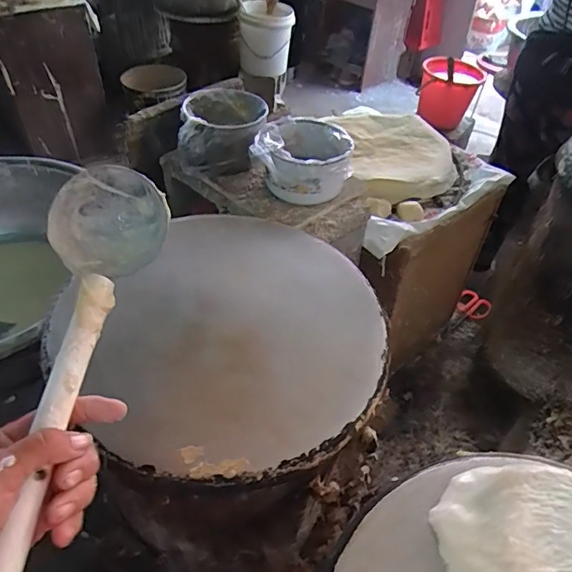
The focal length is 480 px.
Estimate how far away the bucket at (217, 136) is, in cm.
87.5
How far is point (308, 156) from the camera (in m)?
0.785
